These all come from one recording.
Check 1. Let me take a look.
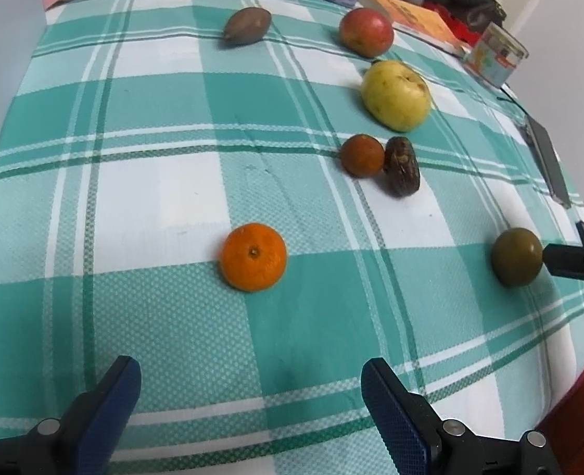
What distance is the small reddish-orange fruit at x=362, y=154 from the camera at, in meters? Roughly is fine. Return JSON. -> {"answer_m": 0.21}
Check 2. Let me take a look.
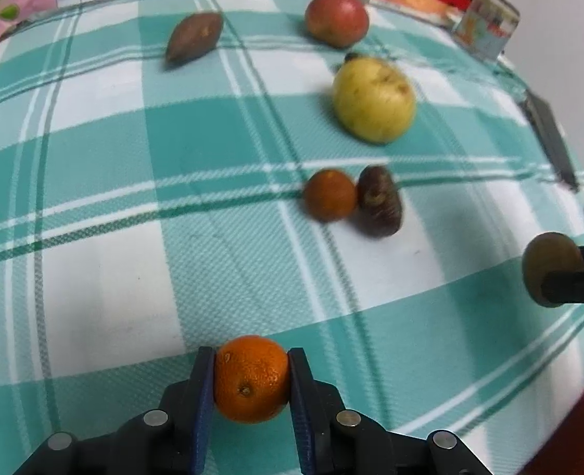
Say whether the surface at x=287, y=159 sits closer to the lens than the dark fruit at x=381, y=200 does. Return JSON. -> {"answer": false}
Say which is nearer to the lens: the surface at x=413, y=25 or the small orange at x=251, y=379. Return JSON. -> {"answer": "small orange at x=251, y=379"}
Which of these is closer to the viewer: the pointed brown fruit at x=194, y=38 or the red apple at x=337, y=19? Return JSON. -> {"answer": "pointed brown fruit"}
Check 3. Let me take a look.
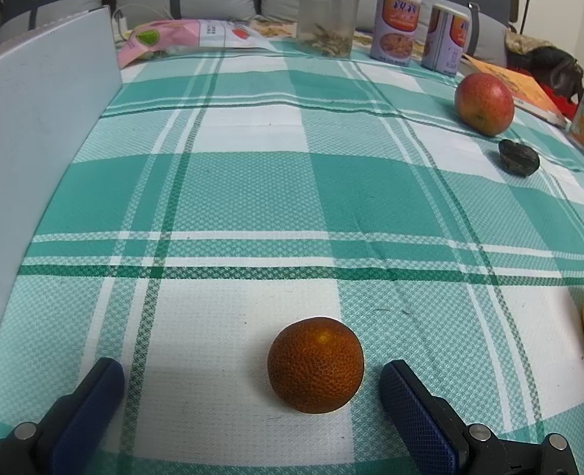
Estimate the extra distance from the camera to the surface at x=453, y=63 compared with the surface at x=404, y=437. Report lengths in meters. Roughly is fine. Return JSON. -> {"answer_m": 0.34}
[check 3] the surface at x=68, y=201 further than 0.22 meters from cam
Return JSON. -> {"answer": false}
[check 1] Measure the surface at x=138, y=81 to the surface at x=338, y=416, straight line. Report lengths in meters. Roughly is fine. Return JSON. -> {"answer_m": 0.27}
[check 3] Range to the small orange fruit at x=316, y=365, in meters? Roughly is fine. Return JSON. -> {"answer_m": 0.09}
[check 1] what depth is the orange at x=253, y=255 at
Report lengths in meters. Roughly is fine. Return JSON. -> {"answer_m": 0.15}
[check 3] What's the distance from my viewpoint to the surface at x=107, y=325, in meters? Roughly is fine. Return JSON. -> {"answer_m": 0.11}
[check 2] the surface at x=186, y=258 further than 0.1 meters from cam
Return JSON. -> {"answer": true}
